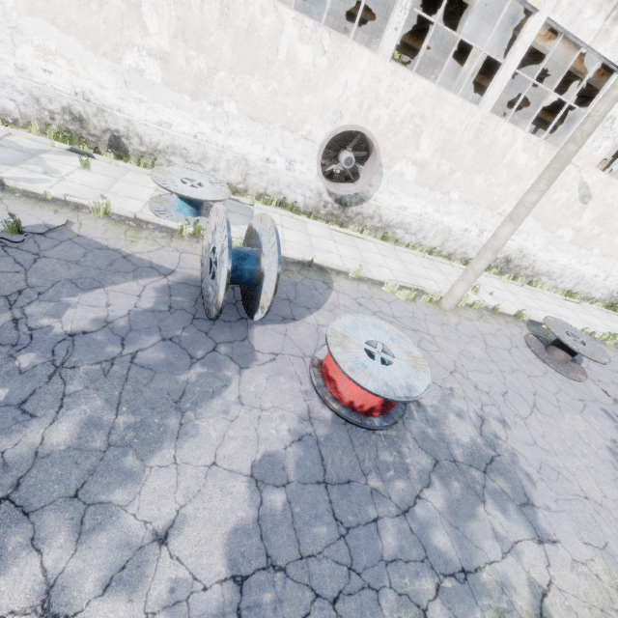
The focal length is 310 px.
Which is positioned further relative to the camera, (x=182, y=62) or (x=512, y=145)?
(x=512, y=145)

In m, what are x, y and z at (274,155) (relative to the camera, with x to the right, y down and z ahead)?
(-1.20, -5.34, 10.77)

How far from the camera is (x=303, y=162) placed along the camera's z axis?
1103 centimetres

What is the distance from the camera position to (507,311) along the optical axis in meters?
11.8

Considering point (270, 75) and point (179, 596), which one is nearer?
point (179, 596)

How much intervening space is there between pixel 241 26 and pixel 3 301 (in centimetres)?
908

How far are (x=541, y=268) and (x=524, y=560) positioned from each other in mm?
15222

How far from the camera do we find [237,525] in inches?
142

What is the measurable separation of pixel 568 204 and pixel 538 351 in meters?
7.80

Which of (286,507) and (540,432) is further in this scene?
(540,432)

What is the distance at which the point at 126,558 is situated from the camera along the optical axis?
3.08 metres

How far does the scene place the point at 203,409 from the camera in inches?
179

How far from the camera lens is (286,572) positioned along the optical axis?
344 centimetres

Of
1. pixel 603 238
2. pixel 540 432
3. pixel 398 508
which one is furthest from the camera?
pixel 603 238

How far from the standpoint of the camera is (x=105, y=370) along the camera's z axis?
14.7ft

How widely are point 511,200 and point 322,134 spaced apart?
856 centimetres

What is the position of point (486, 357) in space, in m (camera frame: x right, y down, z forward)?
(4.98, 1.37, 8.69)

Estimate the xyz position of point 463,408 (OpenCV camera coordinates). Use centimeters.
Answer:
(331, 215, 664)

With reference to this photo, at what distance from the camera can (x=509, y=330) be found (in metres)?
10.7

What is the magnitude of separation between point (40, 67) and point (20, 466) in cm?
1083

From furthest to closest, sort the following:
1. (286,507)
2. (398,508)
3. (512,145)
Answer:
(512,145), (398,508), (286,507)

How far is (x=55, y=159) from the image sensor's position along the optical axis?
8.64 m

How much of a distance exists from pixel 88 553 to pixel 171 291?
14.1ft
